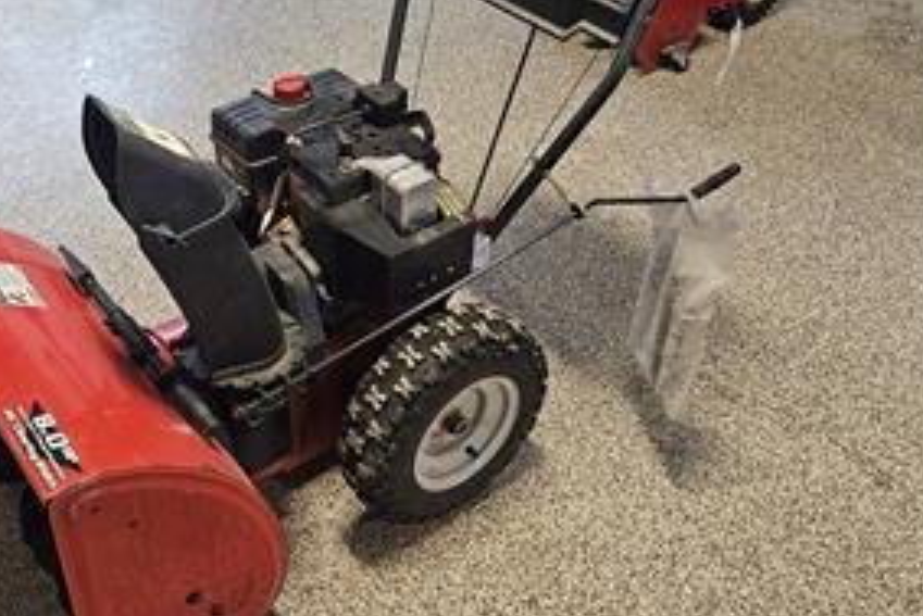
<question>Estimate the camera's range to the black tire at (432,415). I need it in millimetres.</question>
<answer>Approx. 1577 mm</answer>
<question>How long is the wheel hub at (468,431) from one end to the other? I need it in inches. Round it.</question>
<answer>Approx. 8 in</answer>
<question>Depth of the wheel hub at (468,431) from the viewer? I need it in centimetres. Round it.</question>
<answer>Approx. 172 cm</answer>
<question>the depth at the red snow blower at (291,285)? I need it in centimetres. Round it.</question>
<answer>Approx. 159 cm</answer>
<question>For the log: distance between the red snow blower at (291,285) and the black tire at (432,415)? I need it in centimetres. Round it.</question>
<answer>Approx. 24 cm</answer>
